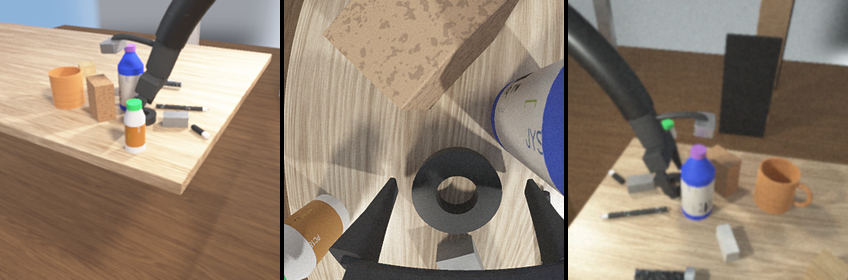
Q: Using depth, how far is the box at (427, 21) from the block at (459, 255)? Answer in mm.
A: 166 millimetres
Q: Which is at a greater distance from the camera, the block at (459, 255) or the box at (427, 21)?
A: the block
Q: checking depth order, the spot at pixel (306, 182) or the spot at pixel (284, 179) nearer the camera?
A: the spot at pixel (306, 182)
Q: Check: the spot at pixel (410, 115) nearer than 90 millimetres to camera?
A: no
Q: Checking: how far is the spot at pixel (322, 144) from my camera right now? Answer in mm.
A: 185 millimetres
